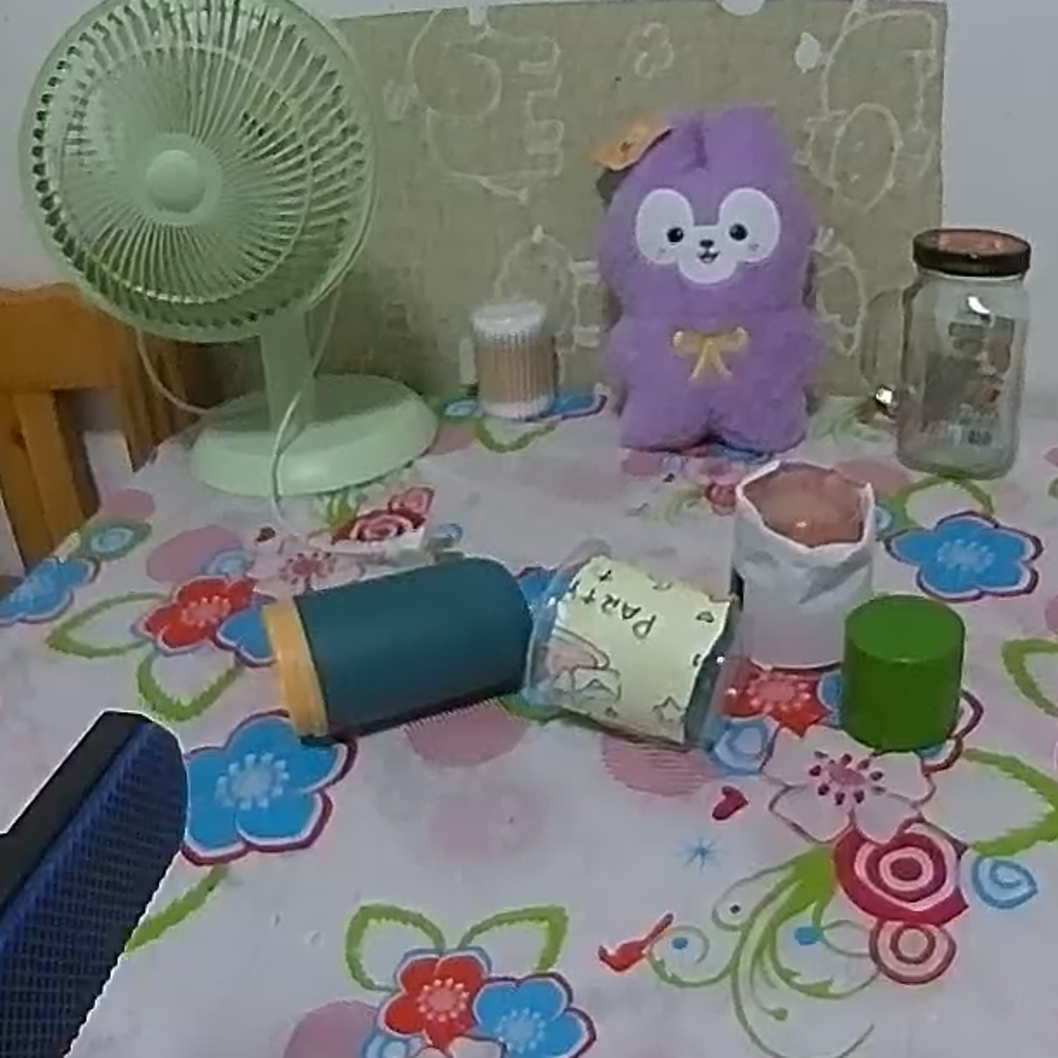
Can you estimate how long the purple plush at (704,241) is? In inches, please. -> 8.5 in
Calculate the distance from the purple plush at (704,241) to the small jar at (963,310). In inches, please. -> 6.6 in
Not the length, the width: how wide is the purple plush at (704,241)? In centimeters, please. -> 12.6 cm
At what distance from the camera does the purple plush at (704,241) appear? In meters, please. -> 0.663 m
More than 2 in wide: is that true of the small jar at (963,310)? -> yep
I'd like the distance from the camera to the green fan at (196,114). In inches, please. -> 20.8 in
